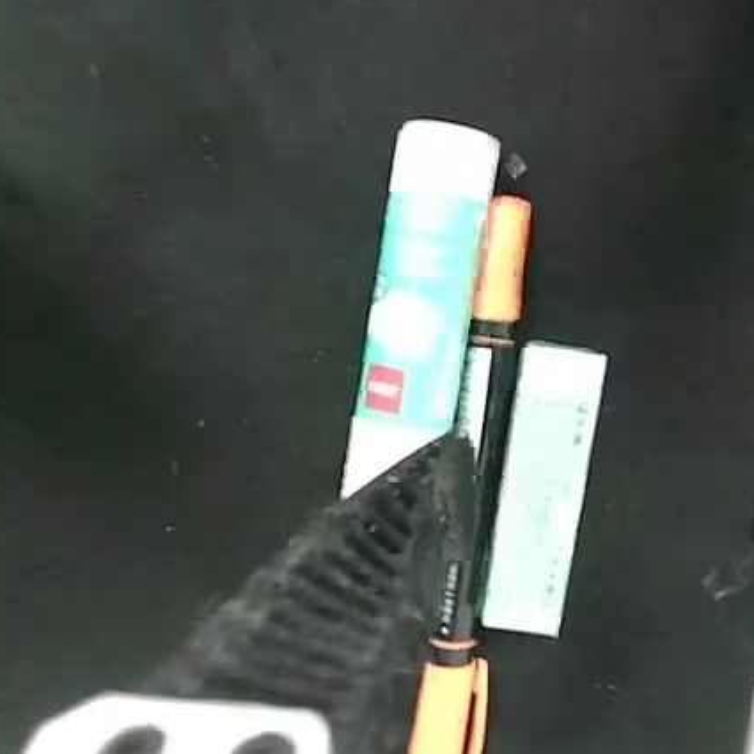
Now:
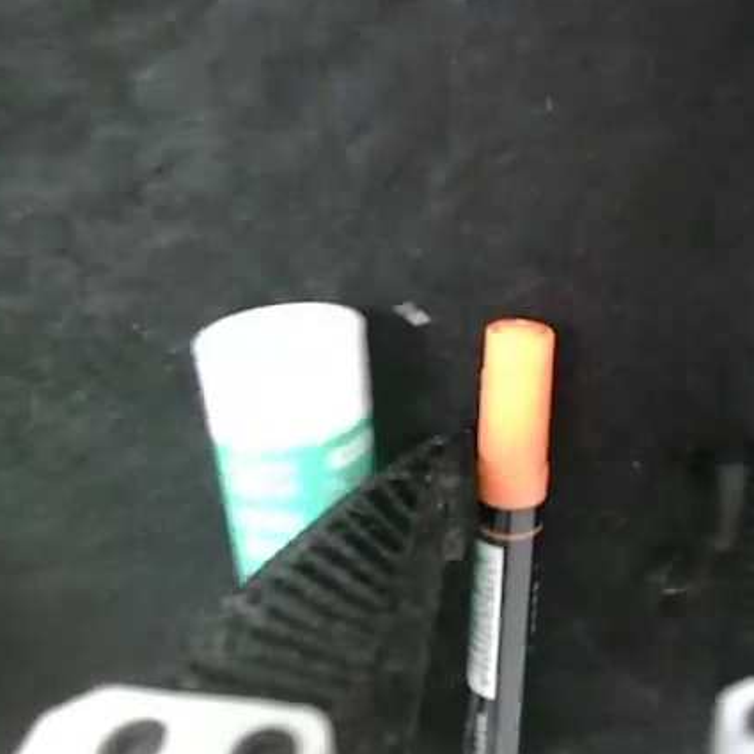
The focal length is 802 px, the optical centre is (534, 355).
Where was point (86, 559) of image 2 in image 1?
[218, 303]
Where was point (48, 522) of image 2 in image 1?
[203, 266]
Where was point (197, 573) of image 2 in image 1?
[300, 330]
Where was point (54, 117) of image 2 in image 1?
out of view
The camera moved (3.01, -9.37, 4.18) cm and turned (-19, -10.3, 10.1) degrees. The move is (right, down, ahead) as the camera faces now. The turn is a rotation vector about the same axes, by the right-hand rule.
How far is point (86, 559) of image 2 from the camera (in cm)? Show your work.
Match in image 1: (218, 303)
Lens distortion: small
With the camera's turn undone = (218, 303) rotated by (19, 10.3, -10.1) degrees = (332, 78)
Disparity in y = 78 - 559 = -481 px
Pixels from centre = 78 - 355 = -277 px
Depth = (focal length × move down - pixels from centre × move ahead) / disparity = (802 × (-9.37) - (-277) × 4.18) / (-481) = (-7514.74 - (-1157.86)) / (-481) = -6356.88 / (-481) = 13.2 cm
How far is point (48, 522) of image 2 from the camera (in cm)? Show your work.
Match in image 1: (203, 266)
Lens distortion: small
With the camera's turn undone = (203, 266) rotated by (19, 10.3, -10.1) degrees = (308, 42)
Disparity in y = 42 - 522 = -480 px
Pixels from centre = 42 - 355 = -313 px
Depth = (focal length × move down - pixels from centre × move ahead) / disparity = (802 × (-9.37) - (-313) × 4.18) / (-480) = (-7514.74 - (-1308.34)) / (-480) = -6206.4 / (-480) = 12.9 cm
